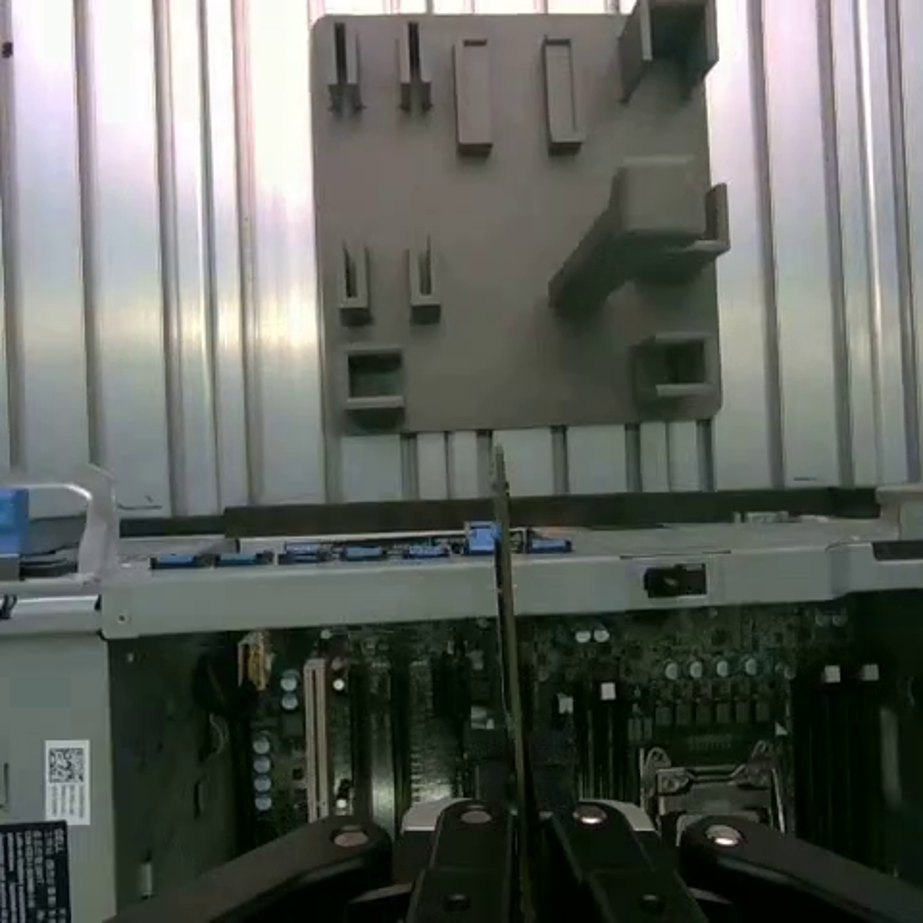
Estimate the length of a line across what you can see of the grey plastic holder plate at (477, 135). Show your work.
Physical size ~ 20.2 cm
Edges: (318, 226), (726, 212)
Size in pixels = sqrt((726 - 318)**2 + (226 - 212)**2) = 408 px
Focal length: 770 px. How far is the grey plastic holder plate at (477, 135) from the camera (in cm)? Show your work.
Depth = focal length * physical size / size in pixels = 770 * 20.2 / 408 = 38.1 cm
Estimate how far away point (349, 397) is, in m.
0.350
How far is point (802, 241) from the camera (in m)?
0.413
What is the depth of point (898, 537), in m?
0.258
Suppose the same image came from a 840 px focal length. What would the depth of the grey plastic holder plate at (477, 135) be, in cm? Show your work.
Depth = focal length * physical size / size in pixels = 840 * 20.2 / 408 = 41.6 cm
